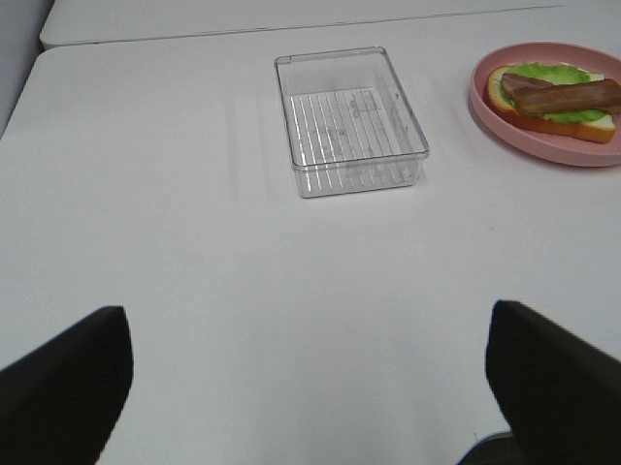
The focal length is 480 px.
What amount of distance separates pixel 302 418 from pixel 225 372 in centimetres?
6.8

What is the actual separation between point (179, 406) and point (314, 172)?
23.3 cm

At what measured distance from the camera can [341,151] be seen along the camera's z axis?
528 millimetres

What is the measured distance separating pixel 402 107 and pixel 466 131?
88mm

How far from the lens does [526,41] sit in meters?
0.664

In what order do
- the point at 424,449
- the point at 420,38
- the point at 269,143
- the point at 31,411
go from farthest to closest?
the point at 420,38, the point at 269,143, the point at 424,449, the point at 31,411

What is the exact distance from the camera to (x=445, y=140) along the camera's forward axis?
0.537 meters

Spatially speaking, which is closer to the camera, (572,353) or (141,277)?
(572,353)

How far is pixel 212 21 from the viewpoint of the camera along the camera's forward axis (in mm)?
711

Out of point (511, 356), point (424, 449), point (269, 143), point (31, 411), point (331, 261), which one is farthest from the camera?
point (269, 143)

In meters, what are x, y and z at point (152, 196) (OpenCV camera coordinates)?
(-0.158, -0.015, 0.488)

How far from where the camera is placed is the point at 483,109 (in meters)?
0.535

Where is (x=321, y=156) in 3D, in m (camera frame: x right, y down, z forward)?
(0.014, -0.060, 0.523)

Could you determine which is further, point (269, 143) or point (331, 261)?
point (269, 143)

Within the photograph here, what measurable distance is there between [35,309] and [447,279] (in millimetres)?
351

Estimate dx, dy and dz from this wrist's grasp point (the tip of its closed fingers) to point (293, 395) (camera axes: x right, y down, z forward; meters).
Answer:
(-0.011, 0.105, 0.234)

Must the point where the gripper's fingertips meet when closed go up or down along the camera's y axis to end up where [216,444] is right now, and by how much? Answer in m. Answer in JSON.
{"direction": "down", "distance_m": 0.130}

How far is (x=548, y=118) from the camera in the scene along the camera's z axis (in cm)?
51.5

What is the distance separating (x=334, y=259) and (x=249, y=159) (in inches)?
6.24

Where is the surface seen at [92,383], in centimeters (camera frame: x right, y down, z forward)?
(-4.5, 3.6, 10.0)

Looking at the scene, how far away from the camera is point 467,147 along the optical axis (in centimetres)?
52.9

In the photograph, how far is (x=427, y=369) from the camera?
36.6 cm

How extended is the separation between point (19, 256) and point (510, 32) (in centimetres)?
66.6

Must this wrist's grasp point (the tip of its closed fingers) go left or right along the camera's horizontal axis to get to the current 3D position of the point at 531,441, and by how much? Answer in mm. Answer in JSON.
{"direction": "right", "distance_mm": 47}

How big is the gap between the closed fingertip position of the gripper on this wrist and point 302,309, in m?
0.285

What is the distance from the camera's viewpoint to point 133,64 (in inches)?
25.30

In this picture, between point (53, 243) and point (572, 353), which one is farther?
point (53, 243)
